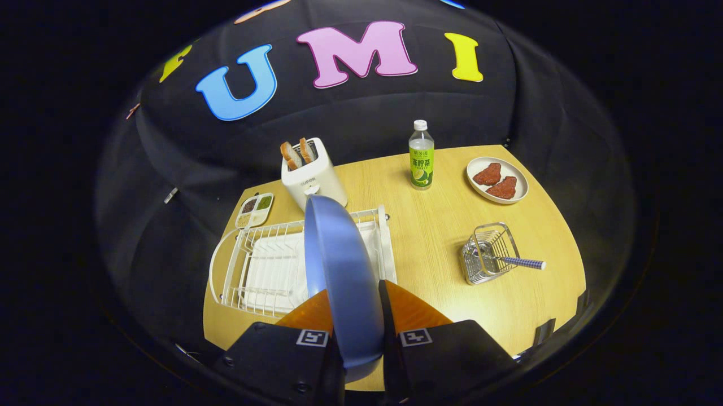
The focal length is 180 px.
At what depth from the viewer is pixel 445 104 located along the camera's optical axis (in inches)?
21.13

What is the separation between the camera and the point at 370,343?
67 millimetres

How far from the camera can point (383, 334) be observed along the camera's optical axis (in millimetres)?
72

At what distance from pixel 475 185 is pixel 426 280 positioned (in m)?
0.308

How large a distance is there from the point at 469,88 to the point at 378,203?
63.6cm

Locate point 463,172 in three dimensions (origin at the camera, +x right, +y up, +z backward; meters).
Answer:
(0.299, 0.136, -0.506)

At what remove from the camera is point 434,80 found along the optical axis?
456mm

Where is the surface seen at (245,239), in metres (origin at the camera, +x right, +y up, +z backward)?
(-0.368, -0.103, -0.472)

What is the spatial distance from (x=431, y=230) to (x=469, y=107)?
23.87 inches

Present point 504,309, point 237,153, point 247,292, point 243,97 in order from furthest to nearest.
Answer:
point 237,153 → point 243,97 → point 247,292 → point 504,309

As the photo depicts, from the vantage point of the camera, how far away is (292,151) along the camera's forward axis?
43.9 cm

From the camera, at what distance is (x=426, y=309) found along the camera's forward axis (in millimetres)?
90

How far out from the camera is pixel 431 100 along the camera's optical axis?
525 mm

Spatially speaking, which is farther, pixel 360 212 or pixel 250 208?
pixel 250 208

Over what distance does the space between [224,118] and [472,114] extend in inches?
38.32

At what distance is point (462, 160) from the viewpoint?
543mm

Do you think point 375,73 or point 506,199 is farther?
point 375,73
